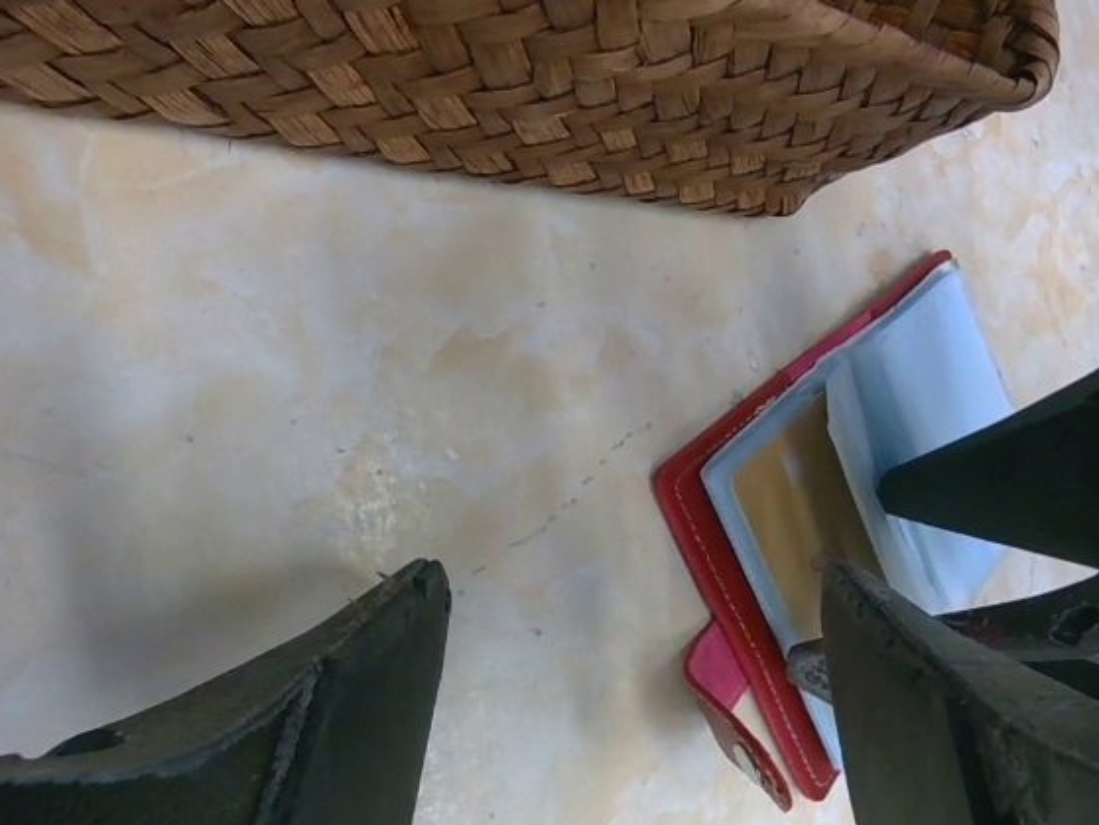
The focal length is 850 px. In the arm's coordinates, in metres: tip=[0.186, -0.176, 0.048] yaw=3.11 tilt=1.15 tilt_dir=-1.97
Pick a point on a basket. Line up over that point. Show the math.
Basket: at (702, 103)
Going straight down, the gripper lands at: (516, 585)
Error right in the image ≈ 0.003 m
Error up in the image ≈ 0.085 m
Image right, in the arm's axes = (cos(yaw), sin(yaw)) = (cos(3.11), sin(3.11)) = (-1.000, 0.032)
Image up, in the arm's axes = (-sin(yaw), cos(yaw)) = (-0.032, -1.000)
Move = error right × image right + error up × image up = 0.003 × (-1.000, 0.032) + 0.085 × (-0.032, -1.000) = (-0.006, -0.085) m
Target = tip + move = (0.186, -0.176) + (-0.006, -0.085) = (0.180, -0.261) m
Distance to move = √((-0.006)² + (-0.085)²) = 0.085 m
Lined up to begin with (within 0.02 m)? 0.085 ≥ 0.02, so no
